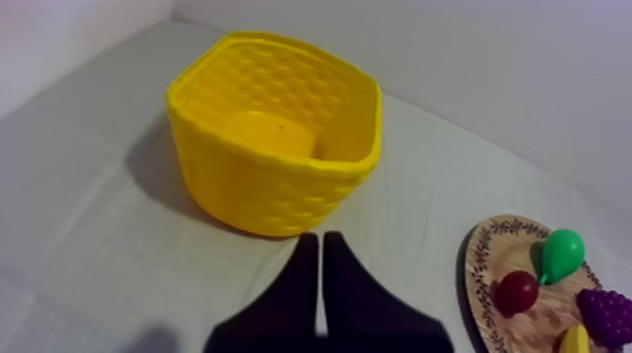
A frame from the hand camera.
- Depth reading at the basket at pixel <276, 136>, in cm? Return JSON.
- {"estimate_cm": 47.3}
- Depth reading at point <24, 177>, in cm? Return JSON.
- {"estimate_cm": 30.5}
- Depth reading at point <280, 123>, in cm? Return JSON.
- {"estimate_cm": 49.1}
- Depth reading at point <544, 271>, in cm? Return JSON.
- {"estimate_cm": 43.3}
